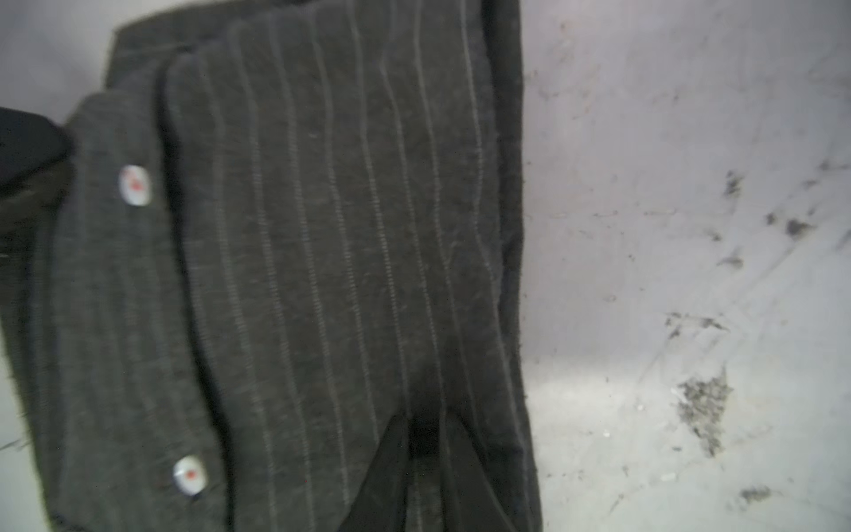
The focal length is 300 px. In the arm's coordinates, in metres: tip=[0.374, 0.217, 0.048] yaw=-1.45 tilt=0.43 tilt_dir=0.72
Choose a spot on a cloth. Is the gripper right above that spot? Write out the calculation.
Cloth: pixel (228, 324)
Going straight down, the gripper lands at: (424, 412)
Gap right in the image ≈ -0.062 m
Gap up in the image ≈ 0.030 m
Image right, in the arm's axes = (cos(yaw), sin(yaw)) = (cos(-1.45), sin(-1.45)) = (0.121, -0.993)
Image up, in the arm's axes = (-sin(yaw), cos(yaw)) = (0.993, 0.121)
Move = gap right * image right + gap up * image up = -0.062 * (0.121, -0.993) + 0.030 * (0.993, 0.121) = (0.022, 0.065) m
New position = tip + move = (0.374, 0.217) + (0.022, 0.065) = (0.396, 0.282) m
Length of the move = sqrt(0.022^2 + 0.065^2) = 0.069 m
Lined up (within 0.02 m)? 0.069 >= 0.02, so no
